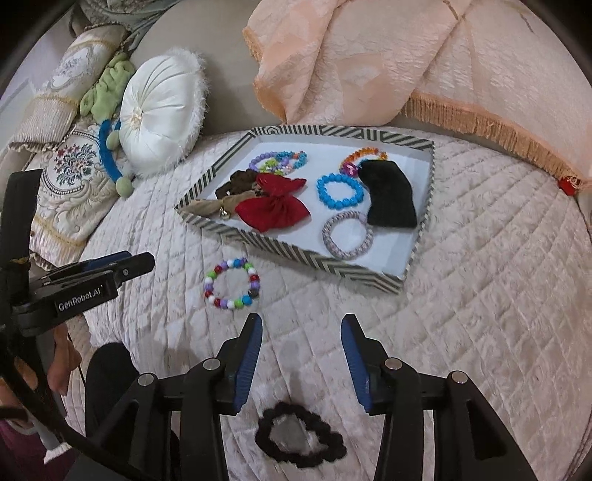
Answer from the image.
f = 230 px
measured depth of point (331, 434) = 13.2 cm
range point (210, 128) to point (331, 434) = 74.5 cm
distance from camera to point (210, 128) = 56.9 cm
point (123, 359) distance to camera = 24.1 cm
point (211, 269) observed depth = 26.8 cm
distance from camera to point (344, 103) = 33.8 cm
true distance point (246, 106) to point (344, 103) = 27.7 cm
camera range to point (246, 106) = 47.4 cm
